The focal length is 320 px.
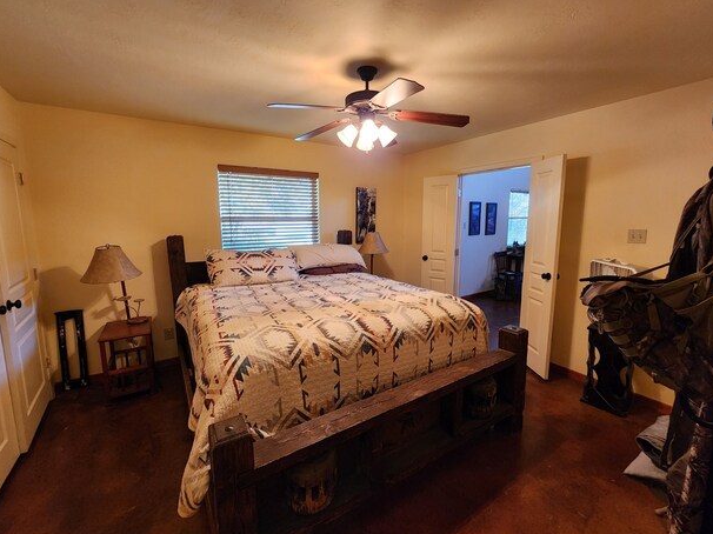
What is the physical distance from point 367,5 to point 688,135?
237 cm

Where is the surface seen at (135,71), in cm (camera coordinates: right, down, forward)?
(-137, -122, 192)

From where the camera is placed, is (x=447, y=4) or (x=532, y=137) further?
(x=532, y=137)

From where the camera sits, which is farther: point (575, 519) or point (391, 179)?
point (391, 179)

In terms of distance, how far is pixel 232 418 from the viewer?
1187 mm

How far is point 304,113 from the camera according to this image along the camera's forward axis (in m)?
2.67

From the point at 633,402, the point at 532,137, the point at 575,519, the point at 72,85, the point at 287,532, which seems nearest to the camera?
the point at 287,532

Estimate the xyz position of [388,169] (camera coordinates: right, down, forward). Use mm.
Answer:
(445, -1351, 4351)

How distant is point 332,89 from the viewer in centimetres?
222

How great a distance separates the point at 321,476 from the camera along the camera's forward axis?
134cm

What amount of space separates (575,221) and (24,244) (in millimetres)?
4393

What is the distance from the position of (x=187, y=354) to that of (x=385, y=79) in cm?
280

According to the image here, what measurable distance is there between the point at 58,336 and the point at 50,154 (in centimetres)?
149

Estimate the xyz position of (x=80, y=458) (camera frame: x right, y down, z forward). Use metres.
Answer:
(-1.68, 1.16, 1.92)

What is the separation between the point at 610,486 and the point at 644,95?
8.63 feet

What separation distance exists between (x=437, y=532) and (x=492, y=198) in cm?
511

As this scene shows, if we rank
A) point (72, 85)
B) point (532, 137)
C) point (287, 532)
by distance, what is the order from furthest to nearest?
point (532, 137)
point (72, 85)
point (287, 532)

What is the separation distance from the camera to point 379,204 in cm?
434

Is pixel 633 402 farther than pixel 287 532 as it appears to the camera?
Yes

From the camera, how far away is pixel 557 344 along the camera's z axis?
3016mm

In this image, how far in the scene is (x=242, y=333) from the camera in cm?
156

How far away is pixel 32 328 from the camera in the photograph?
2.27 meters

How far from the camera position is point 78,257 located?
8.79ft
